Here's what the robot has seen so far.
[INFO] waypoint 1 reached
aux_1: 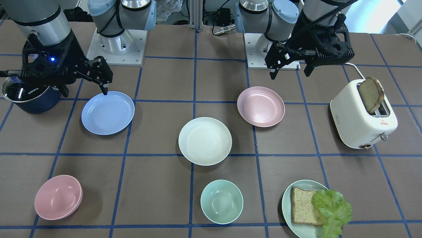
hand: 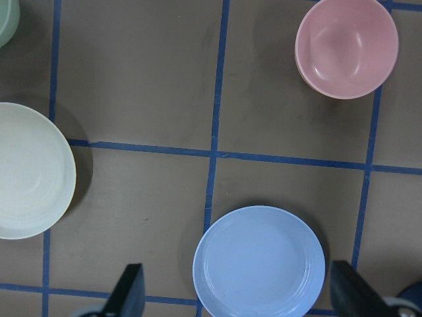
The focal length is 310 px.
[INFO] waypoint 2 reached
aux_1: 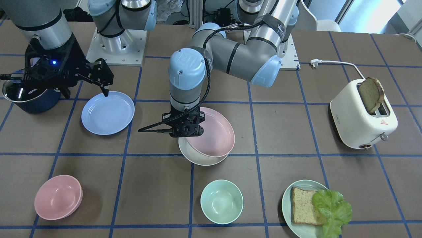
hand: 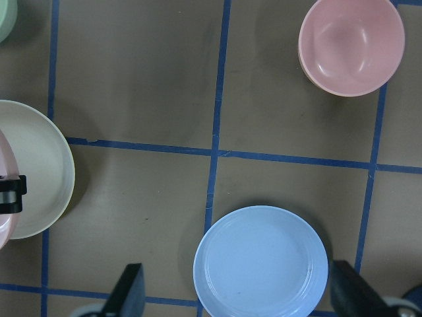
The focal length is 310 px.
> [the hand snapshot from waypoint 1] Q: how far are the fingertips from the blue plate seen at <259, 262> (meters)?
0.345 m
